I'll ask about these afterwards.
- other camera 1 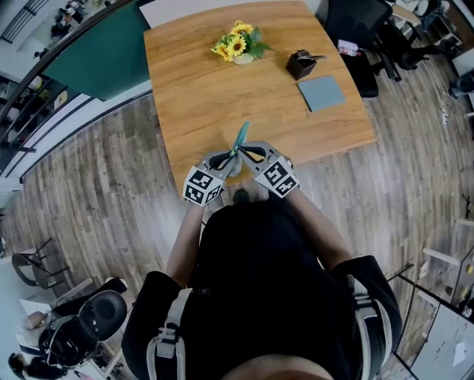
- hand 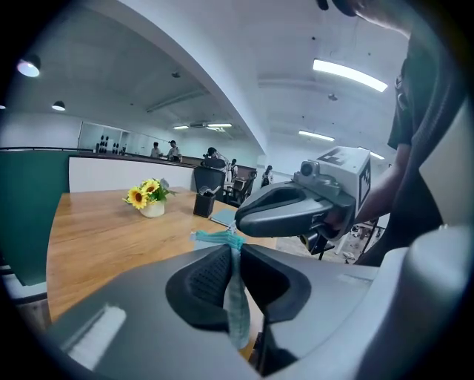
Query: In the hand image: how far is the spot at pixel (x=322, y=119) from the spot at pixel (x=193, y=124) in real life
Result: 5.51 m
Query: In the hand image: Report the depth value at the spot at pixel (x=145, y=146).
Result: 4.58 m
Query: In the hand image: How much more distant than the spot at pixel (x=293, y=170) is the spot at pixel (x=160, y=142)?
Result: 0.74 m
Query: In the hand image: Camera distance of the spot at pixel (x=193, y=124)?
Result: 4.93 m
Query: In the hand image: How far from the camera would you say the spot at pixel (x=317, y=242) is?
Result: 0.14 m
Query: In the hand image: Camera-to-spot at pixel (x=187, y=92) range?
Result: 2.81 m
